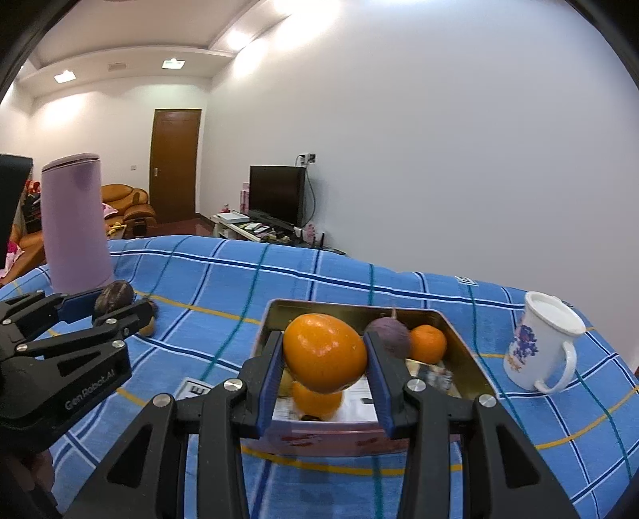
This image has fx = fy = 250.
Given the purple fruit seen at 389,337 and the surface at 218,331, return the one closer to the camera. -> The purple fruit seen at 389,337
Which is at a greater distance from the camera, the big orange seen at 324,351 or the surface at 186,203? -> The surface at 186,203
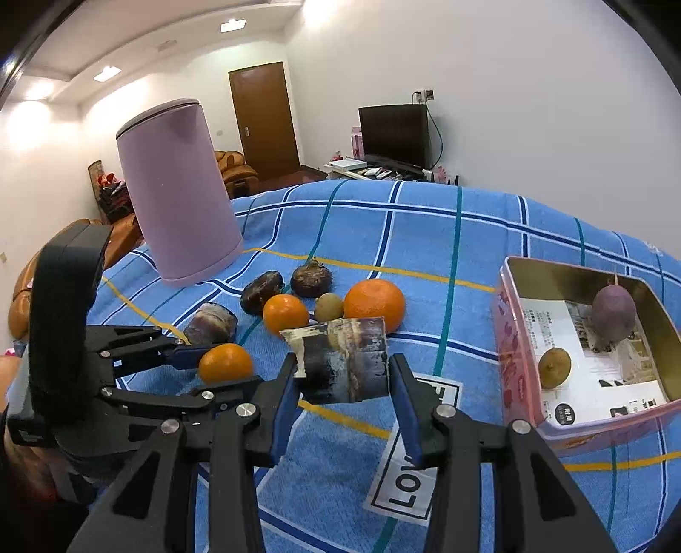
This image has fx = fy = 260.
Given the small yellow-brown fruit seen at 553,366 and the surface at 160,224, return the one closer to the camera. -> The small yellow-brown fruit seen at 553,366
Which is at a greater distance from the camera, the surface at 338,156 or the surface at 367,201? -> The surface at 338,156
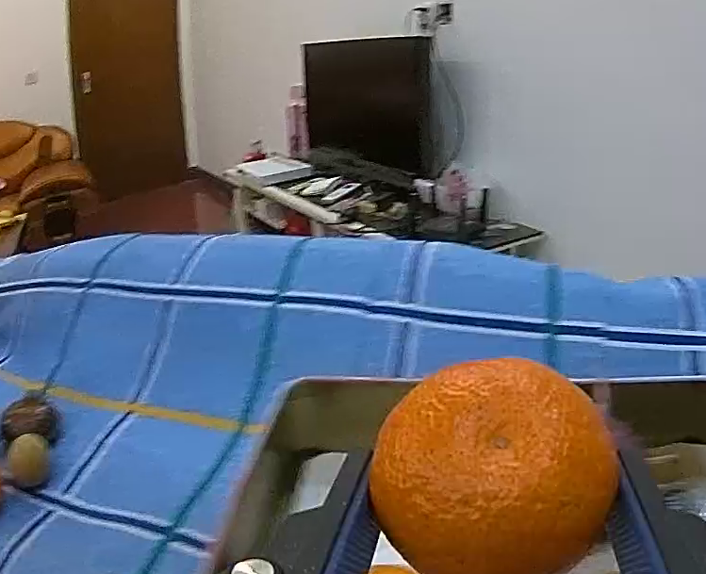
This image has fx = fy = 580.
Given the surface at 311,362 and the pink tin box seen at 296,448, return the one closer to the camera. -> The pink tin box seen at 296,448
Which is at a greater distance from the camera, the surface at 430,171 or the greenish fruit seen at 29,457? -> The surface at 430,171
